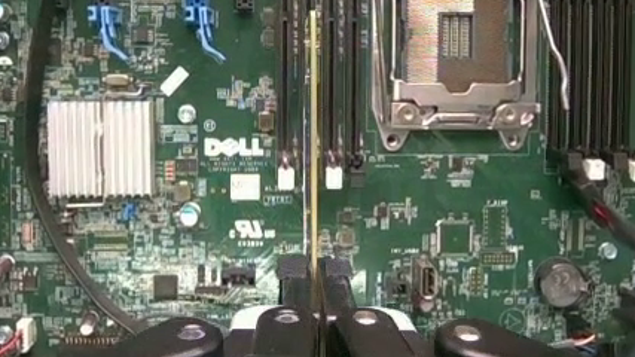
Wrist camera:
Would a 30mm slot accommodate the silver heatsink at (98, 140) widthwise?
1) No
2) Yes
1) No
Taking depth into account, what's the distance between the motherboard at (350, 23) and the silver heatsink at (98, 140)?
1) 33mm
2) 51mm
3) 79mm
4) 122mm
4) 122mm
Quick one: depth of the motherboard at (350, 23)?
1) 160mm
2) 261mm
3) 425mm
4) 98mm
2) 261mm
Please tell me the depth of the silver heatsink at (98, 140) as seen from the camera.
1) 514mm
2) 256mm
2) 256mm
